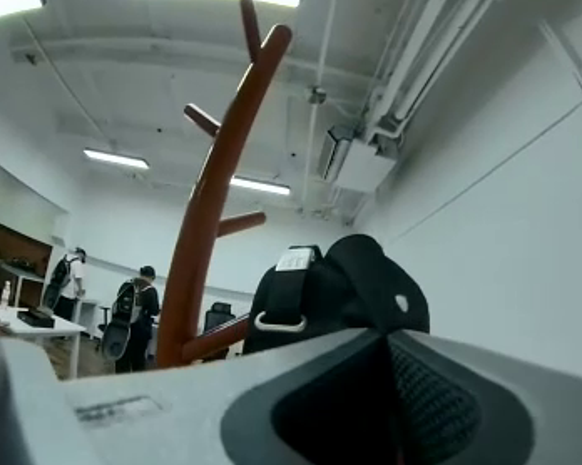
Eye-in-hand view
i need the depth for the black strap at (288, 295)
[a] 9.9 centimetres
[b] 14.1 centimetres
b
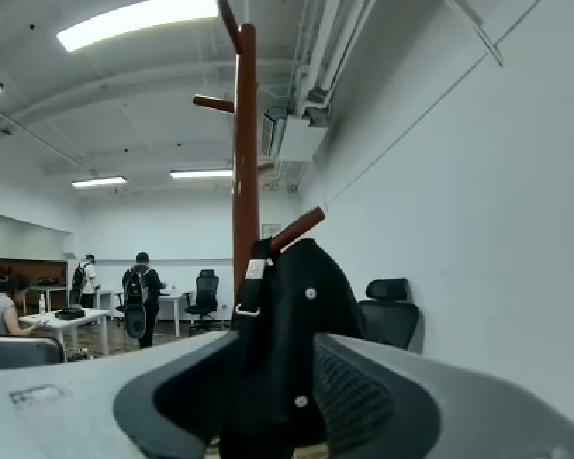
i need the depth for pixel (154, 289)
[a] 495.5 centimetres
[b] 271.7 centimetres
b
